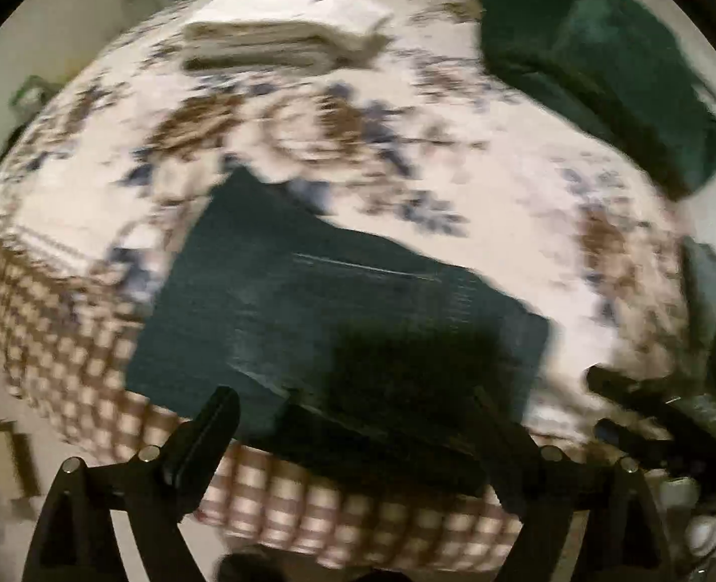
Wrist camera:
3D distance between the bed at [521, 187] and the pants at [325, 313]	283 millimetres
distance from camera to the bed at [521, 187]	326 millimetres
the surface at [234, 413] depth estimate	101 millimetres
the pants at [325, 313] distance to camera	243 millimetres
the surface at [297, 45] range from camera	338 millimetres
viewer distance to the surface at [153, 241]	258 millimetres
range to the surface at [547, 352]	248 millimetres
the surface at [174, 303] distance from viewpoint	231 millimetres
